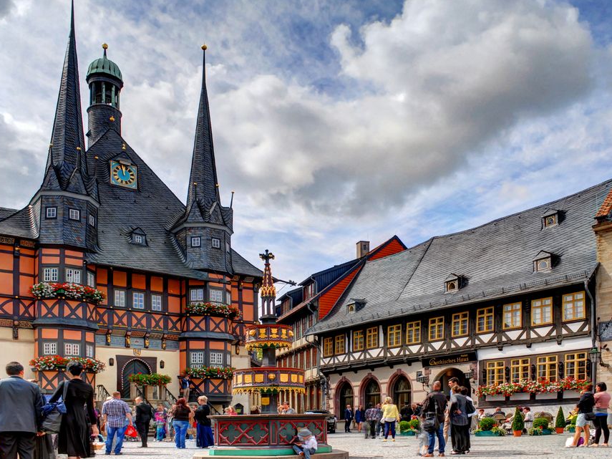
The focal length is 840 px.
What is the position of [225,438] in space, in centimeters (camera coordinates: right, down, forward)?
(-157, 410, 1654)

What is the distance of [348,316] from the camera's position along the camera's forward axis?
42.1 metres

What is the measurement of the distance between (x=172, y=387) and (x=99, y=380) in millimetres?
4193

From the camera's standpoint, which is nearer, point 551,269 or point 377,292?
point 551,269

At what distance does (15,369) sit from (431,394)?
29.5 ft

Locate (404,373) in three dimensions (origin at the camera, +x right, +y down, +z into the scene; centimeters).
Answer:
(440, 641, 3740)

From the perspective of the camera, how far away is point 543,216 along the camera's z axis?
116 ft

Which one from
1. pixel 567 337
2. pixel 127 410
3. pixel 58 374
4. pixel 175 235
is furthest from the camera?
pixel 175 235

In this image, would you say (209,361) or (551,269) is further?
(209,361)

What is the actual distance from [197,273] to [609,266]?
21.9 metres

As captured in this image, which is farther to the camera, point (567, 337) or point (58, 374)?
point (58, 374)

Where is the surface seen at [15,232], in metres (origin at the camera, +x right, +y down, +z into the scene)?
(-13.18, 0.13, 38.31)

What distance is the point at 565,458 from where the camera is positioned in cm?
1445

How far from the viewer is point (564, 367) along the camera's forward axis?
29676mm

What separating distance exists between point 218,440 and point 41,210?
2546 centimetres

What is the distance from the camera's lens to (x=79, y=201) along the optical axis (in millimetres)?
40209

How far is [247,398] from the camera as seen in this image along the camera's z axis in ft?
156

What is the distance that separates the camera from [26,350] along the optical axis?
3769 centimetres

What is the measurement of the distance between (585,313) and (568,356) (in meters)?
1.69

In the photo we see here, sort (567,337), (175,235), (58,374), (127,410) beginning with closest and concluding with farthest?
(127,410) → (567,337) → (58,374) → (175,235)

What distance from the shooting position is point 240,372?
18031mm

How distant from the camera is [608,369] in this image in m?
28.1

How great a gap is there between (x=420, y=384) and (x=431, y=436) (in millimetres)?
20104
